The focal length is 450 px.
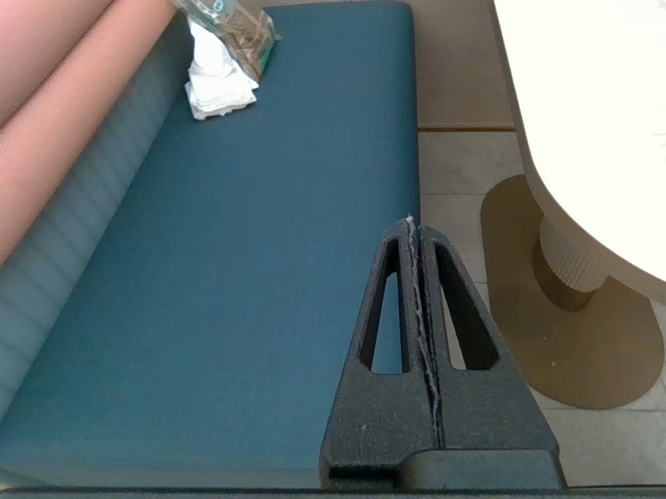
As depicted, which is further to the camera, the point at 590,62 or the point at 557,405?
the point at 557,405

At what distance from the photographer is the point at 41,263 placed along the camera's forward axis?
0.671 meters

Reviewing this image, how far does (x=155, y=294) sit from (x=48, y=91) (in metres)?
0.304

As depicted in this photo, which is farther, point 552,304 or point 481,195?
point 481,195

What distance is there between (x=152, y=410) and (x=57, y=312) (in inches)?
9.30

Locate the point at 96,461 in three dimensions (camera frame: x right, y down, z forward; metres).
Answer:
(-0.290, 0.262, 0.579)

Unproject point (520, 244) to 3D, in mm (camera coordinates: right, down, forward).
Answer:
(535, -16, 1259)

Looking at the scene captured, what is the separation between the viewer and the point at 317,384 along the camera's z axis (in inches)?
22.89

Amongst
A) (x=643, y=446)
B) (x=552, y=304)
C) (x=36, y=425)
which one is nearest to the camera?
(x=36, y=425)

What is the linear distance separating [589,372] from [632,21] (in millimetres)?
804

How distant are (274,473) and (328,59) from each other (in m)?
0.891

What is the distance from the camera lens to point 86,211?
0.759 meters

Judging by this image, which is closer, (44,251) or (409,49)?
(44,251)

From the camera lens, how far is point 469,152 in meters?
1.592

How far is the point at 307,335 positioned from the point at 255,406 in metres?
0.112

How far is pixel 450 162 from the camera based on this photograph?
157.2 centimetres

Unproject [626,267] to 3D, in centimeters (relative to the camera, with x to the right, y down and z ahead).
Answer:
(19.8, 1.2, 29.1)

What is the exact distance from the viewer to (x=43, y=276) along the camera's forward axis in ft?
2.211

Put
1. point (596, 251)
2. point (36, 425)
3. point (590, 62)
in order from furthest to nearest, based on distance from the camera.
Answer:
point (36, 425) → point (590, 62) → point (596, 251)

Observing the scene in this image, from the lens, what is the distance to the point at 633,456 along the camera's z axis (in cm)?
91.2

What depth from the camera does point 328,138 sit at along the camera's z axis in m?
0.884

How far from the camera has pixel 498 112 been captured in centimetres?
157.6

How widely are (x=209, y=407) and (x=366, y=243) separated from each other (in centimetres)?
32.1
